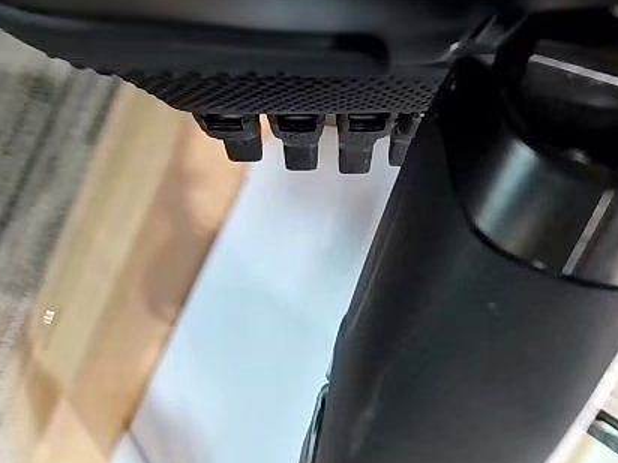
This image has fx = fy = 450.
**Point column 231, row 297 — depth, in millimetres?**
423 mm from the camera.

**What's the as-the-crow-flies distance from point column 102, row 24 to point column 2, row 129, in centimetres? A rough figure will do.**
approx 54 cm

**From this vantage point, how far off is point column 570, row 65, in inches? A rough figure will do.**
Its depth is about 2 in.

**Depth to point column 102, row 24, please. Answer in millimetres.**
Its depth is about 50 mm.

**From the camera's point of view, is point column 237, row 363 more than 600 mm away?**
No

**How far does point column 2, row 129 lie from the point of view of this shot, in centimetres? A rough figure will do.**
About 49 cm.

